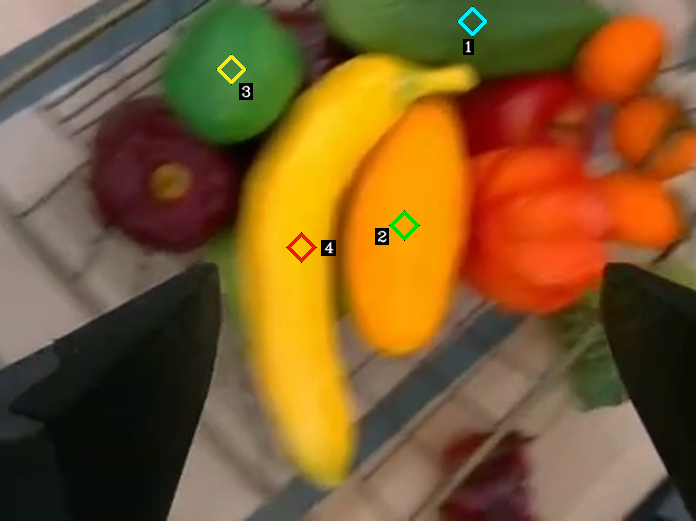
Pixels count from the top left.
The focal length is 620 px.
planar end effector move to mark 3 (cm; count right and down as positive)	-5.1, -2.2
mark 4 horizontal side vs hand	left
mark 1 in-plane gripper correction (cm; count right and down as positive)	4.1, -3.1
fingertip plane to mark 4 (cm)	11.6
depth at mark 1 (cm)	26.5
